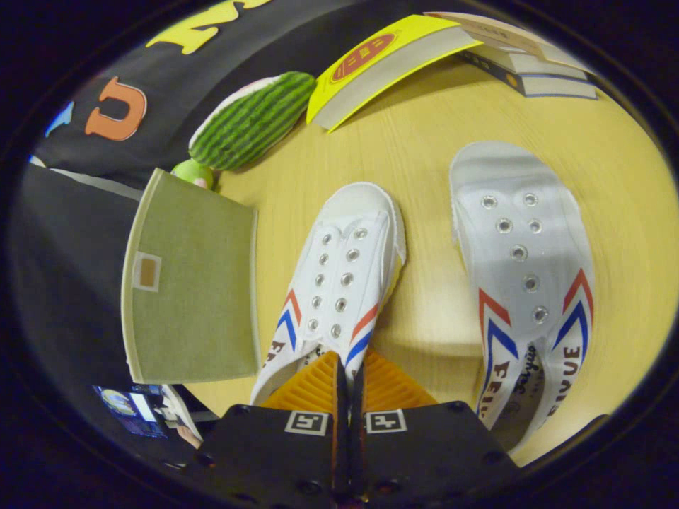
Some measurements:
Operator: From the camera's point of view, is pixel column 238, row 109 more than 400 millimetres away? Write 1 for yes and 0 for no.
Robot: 0
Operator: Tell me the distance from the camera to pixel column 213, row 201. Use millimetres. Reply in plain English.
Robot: The distance between the camera and pixel column 213, row 201 comes out to 252 millimetres.
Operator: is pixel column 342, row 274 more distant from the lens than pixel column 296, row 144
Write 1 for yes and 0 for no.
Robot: 0
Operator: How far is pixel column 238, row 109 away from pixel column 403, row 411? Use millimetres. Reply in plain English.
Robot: Straight-line distance, pixel column 238, row 109 to pixel column 403, row 411: 411 millimetres.
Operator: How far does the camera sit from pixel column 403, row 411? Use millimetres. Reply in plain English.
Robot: From the lens, pixel column 403, row 411 is about 59 millimetres away.
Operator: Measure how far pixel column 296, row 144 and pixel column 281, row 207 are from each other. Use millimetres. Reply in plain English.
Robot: Taking depth into account, pixel column 296, row 144 and pixel column 281, row 207 are 133 millimetres apart.
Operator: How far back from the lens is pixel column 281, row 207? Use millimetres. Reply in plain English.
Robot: Measured from the camera, pixel column 281, row 207 is 291 millimetres away.
